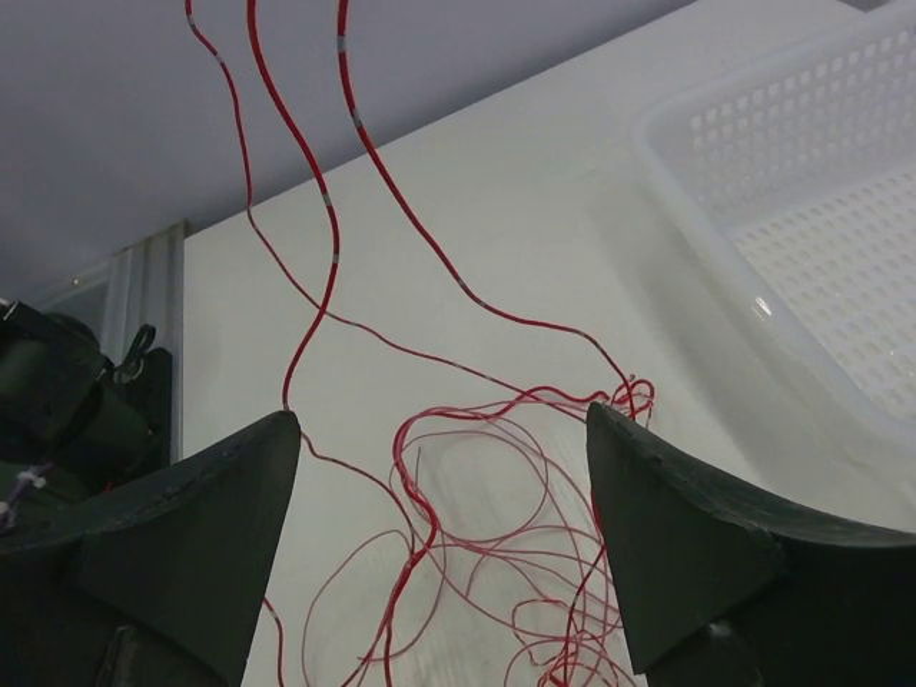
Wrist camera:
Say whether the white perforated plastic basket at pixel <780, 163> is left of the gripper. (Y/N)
N.
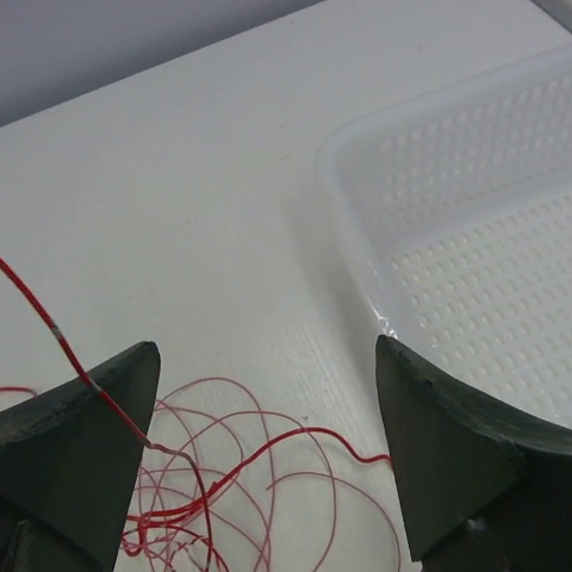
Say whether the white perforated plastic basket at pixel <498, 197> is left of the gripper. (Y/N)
N.
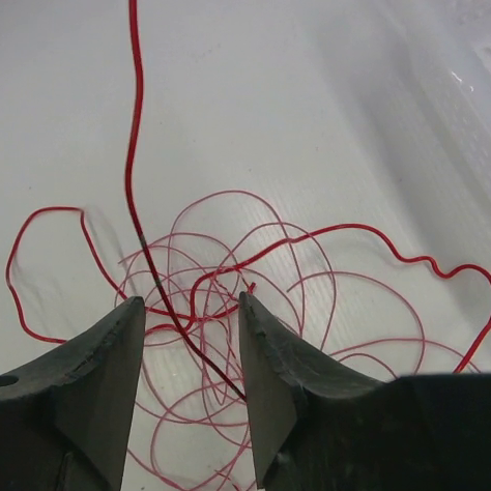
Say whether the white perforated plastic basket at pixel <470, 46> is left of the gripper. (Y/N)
N.
